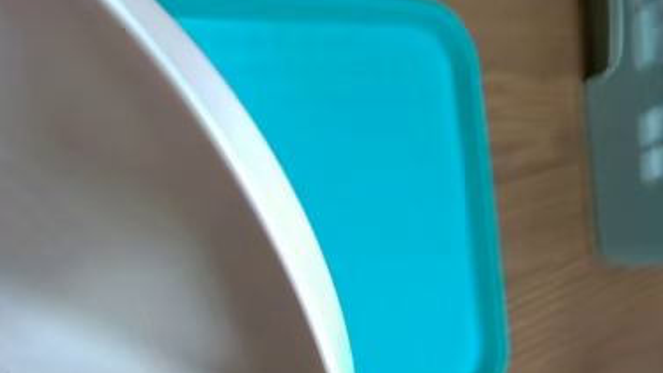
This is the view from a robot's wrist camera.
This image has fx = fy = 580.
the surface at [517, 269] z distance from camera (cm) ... 46.5
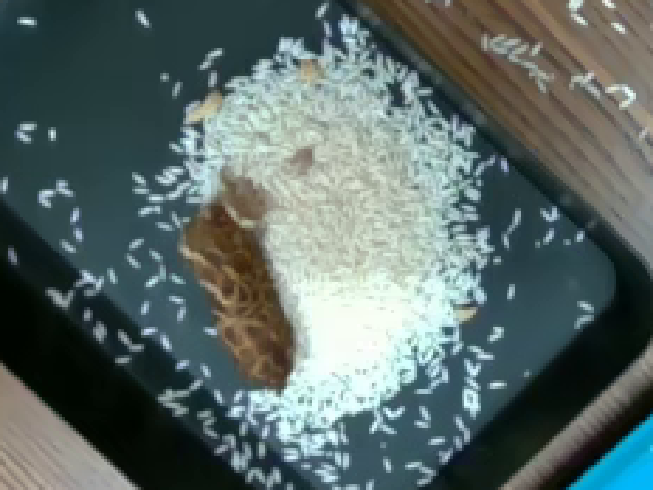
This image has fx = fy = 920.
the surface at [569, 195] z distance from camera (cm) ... 32.7
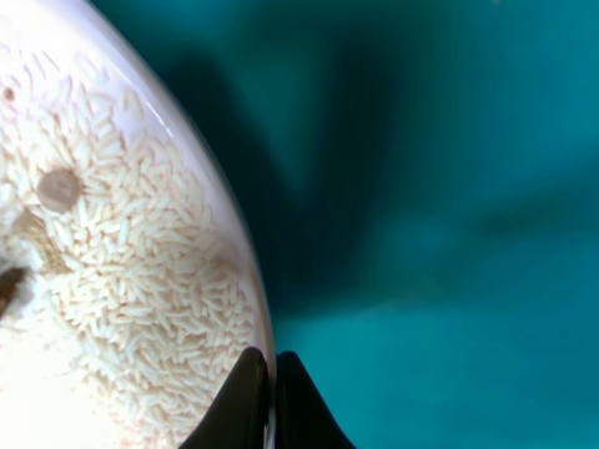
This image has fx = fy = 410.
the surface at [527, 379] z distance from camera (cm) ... 10.1
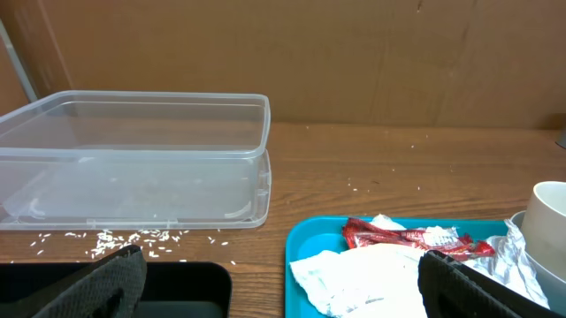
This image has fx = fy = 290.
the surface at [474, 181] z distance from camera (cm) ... 44.2
